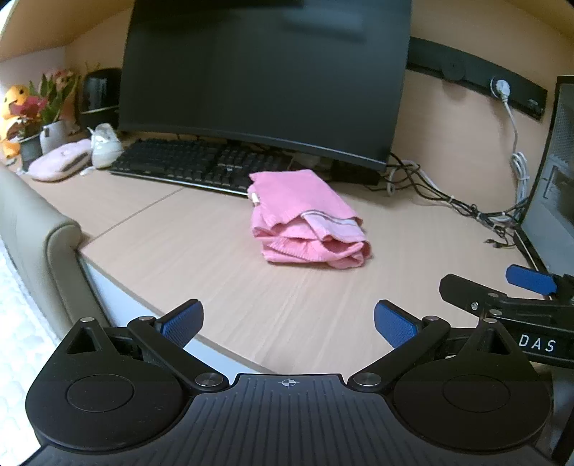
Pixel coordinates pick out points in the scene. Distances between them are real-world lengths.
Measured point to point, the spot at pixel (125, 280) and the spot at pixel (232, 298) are 0.14 m apart.
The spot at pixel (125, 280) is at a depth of 0.28 m.
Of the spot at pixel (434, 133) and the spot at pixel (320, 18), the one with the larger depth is the spot at pixel (434, 133).
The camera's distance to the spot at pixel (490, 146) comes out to 0.48 m.
